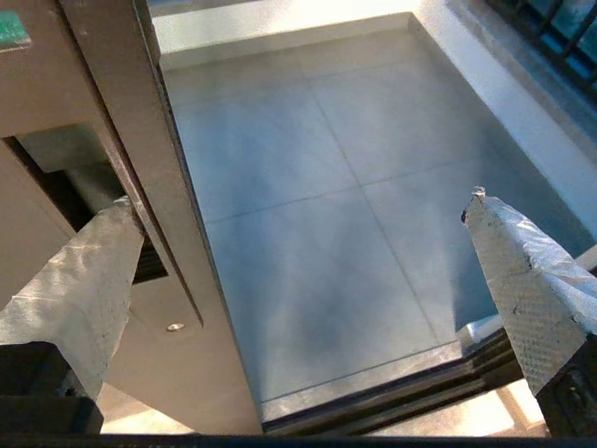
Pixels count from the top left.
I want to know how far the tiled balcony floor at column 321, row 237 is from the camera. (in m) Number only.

1.34

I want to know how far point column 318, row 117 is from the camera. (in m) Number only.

1.61

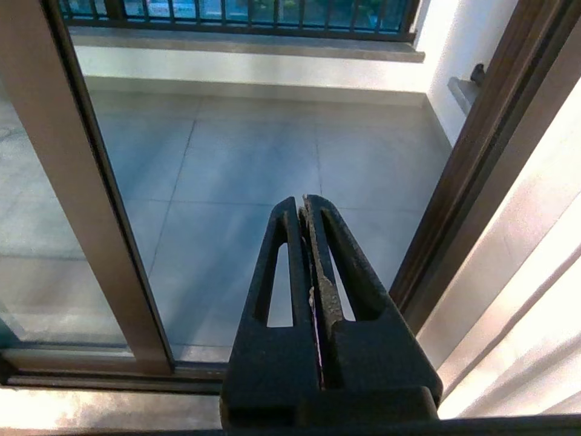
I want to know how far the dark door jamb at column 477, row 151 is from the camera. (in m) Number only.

0.52

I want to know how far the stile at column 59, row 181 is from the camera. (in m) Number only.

0.56

